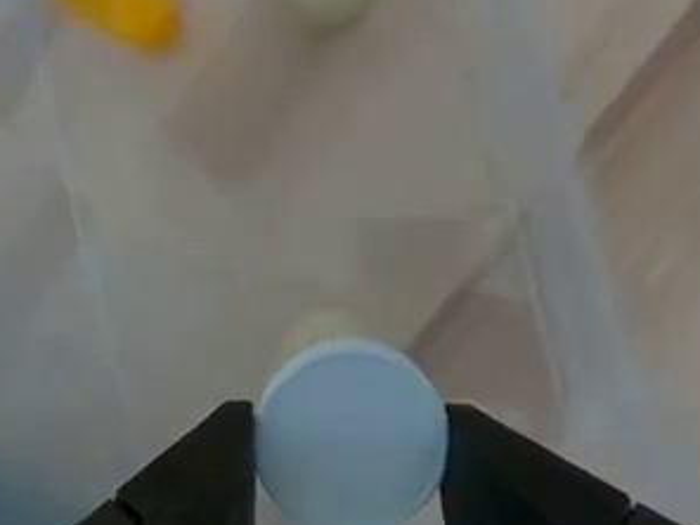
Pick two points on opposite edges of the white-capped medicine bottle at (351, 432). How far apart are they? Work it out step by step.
Real span ≈ 2.7 cm
Endpoints: (303, 523), (395, 350)
Span in pixels = √((395 − 303)² + (523 − 350)²) = 196 px
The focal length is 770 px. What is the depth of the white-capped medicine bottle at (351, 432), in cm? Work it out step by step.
Distance = focal length × real span ÷ span in pixels = 770 × 2.7 ÷ 196 = 10.6 cm
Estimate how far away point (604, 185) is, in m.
0.197
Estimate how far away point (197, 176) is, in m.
0.217
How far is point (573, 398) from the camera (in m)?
0.202
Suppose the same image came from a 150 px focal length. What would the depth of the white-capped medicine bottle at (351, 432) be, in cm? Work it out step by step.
Distance = focal length × real span ÷ span in pixels = 150 × 2.7 ÷ 196 = 2.1 cm
